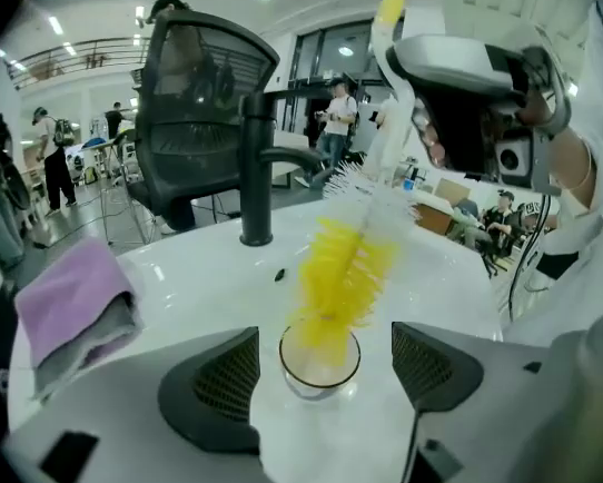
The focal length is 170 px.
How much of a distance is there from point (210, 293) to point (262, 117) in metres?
0.195

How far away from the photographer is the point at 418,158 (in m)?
2.529

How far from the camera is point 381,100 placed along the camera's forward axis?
3.041 m

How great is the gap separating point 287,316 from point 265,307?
0.082ft

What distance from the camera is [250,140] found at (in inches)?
6.74

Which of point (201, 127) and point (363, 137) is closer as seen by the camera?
point (201, 127)

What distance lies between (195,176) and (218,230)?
471 mm

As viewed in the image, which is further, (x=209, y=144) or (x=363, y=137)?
(x=363, y=137)

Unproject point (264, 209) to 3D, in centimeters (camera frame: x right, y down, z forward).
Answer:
(-4.9, -4.2, 22.0)

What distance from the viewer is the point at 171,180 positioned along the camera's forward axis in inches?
19.46

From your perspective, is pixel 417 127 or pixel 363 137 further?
pixel 363 137

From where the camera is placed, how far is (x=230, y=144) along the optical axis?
26.09 inches

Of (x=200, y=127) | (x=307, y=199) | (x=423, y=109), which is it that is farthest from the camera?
(x=307, y=199)

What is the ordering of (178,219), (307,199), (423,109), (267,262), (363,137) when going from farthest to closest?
(363,137), (307,199), (178,219), (267,262), (423,109)

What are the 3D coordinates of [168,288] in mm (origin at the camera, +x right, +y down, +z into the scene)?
(-141, 48, 152)

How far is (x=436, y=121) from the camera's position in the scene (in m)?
0.087

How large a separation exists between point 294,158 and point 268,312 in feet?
0.525

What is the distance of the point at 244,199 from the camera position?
210mm

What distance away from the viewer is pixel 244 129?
0.552ft

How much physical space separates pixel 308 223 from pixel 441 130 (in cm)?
25.2

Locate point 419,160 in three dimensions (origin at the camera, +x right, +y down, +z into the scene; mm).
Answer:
(2164, -1544, 2520)

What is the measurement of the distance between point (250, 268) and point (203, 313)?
0.076 m

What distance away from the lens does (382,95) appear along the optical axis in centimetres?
298.4
